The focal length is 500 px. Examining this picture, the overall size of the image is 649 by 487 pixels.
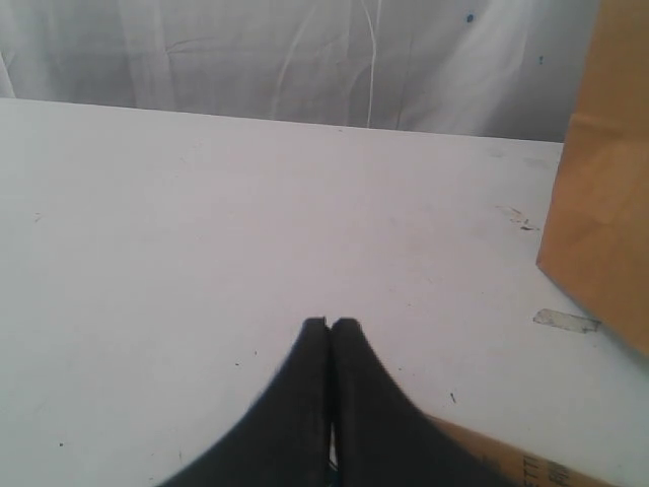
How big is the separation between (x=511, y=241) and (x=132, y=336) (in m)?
0.36

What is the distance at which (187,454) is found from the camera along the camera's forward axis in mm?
276

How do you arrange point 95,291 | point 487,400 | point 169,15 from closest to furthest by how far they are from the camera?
point 487,400, point 95,291, point 169,15

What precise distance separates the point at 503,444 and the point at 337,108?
0.62 meters

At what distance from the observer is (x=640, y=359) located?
371 mm

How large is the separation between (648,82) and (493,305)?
0.640 ft

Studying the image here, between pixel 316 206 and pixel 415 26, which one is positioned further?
pixel 415 26

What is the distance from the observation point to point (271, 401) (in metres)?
0.08

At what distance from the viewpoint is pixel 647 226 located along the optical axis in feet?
1.14

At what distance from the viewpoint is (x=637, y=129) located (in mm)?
357

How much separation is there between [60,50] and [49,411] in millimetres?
648

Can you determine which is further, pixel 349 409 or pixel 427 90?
pixel 427 90

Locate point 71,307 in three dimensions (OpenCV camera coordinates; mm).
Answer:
(-181, 63, 364)

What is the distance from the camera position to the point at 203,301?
382 mm

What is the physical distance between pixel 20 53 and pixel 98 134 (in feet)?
0.90

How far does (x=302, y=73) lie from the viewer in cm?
77.8

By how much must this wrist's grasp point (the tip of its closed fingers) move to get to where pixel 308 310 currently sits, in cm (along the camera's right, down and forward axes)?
(-1.2, 3.7, 26.3)

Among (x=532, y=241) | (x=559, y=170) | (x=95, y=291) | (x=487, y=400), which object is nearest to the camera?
(x=487, y=400)

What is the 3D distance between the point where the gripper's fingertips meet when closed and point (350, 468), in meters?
0.06

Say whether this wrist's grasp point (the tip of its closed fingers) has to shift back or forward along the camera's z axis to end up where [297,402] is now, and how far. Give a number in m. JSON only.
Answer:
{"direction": "back", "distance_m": 0.039}

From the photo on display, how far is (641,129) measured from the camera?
0.35 m

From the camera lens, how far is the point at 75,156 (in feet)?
1.87

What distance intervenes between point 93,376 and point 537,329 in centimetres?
31.9

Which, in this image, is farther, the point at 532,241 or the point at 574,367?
the point at 532,241

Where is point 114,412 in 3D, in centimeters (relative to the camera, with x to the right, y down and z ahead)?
(-12.2, 11.2, 29.4)

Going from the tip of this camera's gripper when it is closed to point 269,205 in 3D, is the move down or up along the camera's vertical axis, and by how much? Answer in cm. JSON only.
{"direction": "up", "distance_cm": 4.8}

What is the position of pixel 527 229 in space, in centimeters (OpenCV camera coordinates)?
(21.3, 0.9, 52.1)
